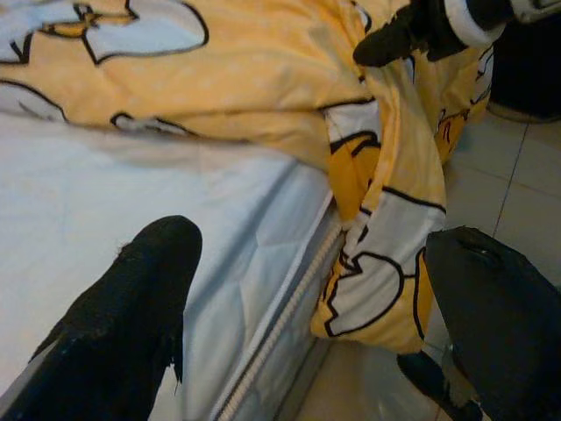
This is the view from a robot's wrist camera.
Give me the depth of the point at column 189, row 183. Answer: 33.7 centimeters
How long would a straight line from the point at column 488, row 352 to the point at column 481, row 276 be? Answer: 1.5 centimeters
ok so the point at column 145, row 162 and the point at column 488, row 352, which one is further away from the camera in this shot Answer: The point at column 145, row 162
Depth reading at the point at column 345, row 366? Answer: 83.6 centimeters
Pick the farther one: the point at column 304, row 258 or the point at column 144, row 283. Answer: The point at column 304, row 258
What is the distance between the camera and the point at column 481, row 276? Answer: 7.7 centimeters
Kindly provide the distance between the point at column 304, row 258 and the point at column 189, row 183. Answer: 13.7 centimeters
